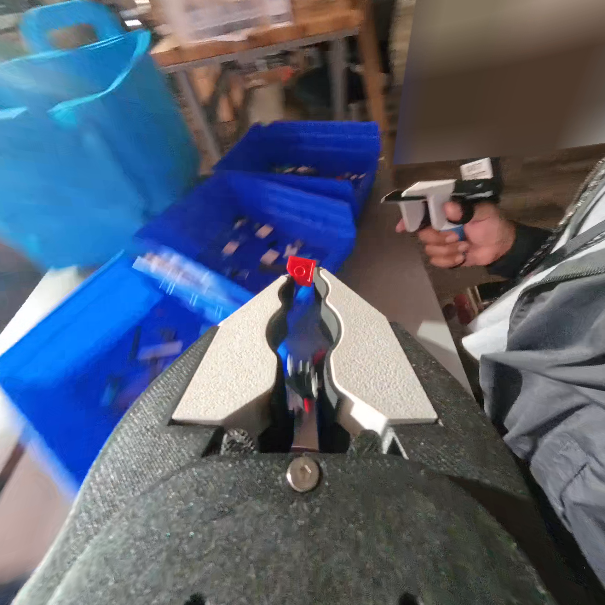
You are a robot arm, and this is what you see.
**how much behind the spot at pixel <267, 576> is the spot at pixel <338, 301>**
69 millimetres.

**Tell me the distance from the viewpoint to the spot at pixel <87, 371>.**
390 millimetres.

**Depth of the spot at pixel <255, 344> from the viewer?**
87 millimetres.

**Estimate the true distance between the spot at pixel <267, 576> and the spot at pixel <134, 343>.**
451 millimetres.

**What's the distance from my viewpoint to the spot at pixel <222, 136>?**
2409 millimetres.

